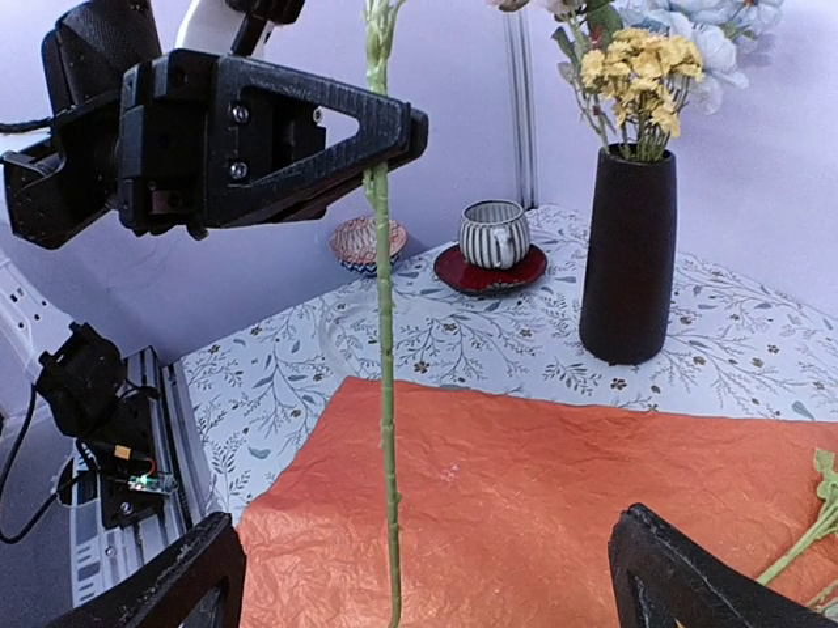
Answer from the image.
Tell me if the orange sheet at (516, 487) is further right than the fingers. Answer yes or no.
Yes
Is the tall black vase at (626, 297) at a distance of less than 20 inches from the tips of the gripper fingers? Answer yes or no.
Yes
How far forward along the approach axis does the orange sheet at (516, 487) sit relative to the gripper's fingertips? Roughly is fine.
0.18 meters
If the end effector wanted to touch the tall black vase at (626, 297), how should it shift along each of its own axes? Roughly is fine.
Right: 0.19 meters, down: 0.07 meters, forward: 0.29 meters
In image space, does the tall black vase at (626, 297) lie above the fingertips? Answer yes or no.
Yes
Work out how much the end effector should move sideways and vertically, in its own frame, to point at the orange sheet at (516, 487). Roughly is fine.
Right: 0.08 meters, down: 0.18 meters
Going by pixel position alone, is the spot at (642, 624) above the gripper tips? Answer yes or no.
No
